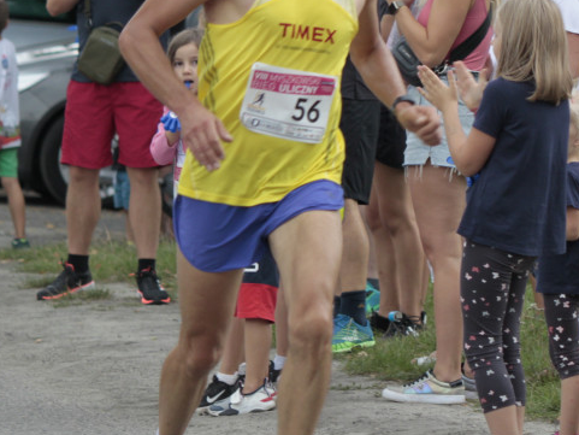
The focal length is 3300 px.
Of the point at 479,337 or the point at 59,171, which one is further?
the point at 59,171

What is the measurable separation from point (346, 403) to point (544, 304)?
2.49 m

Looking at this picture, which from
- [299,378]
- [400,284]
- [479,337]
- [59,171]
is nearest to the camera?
[299,378]

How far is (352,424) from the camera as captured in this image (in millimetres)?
13500

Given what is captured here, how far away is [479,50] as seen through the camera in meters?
14.3

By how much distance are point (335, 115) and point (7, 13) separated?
12.9 meters

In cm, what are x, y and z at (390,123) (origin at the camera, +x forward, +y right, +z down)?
(1643, 50, -47)

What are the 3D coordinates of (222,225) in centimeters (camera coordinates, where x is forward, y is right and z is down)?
(994, -20, 3)

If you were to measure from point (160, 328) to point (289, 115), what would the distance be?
26.0 ft

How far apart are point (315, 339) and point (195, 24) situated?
13862 millimetres

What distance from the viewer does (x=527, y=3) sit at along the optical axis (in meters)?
11.1

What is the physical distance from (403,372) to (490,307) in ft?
13.3

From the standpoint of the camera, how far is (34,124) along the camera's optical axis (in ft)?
83.3

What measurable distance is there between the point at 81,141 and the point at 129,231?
4.07 meters

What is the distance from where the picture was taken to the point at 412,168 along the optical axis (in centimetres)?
1464

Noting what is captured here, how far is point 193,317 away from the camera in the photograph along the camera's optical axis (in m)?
10.1

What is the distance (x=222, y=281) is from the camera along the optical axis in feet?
32.8

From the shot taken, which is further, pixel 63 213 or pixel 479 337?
pixel 63 213

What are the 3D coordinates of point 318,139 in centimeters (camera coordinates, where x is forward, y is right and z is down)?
(998, 9, -24)

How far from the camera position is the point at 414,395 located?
46.7 ft

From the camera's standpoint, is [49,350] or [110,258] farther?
[110,258]

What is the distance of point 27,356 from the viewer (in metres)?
16.7

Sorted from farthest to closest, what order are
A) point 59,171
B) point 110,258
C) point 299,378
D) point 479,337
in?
1. point 59,171
2. point 110,258
3. point 479,337
4. point 299,378
